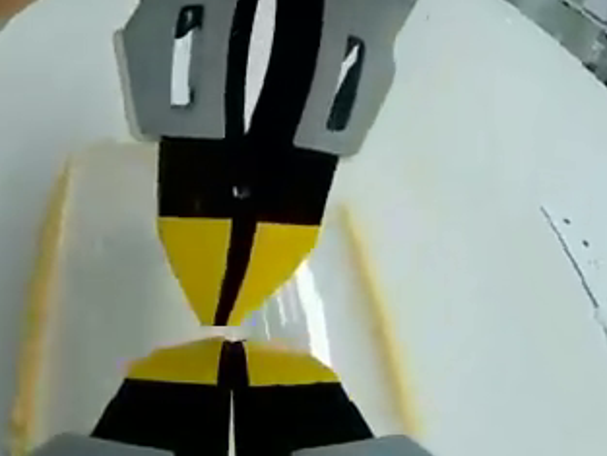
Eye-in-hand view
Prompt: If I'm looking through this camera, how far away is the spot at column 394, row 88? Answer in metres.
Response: 0.440 metres.

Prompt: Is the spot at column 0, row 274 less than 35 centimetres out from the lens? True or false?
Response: True

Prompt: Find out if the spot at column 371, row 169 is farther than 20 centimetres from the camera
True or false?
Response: True

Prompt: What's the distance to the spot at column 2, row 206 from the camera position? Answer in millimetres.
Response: Depth: 221 millimetres.

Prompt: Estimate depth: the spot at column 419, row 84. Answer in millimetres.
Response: Around 463 millimetres.

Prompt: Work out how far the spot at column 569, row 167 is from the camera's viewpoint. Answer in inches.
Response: Roughly 17.6 inches from the viewpoint.

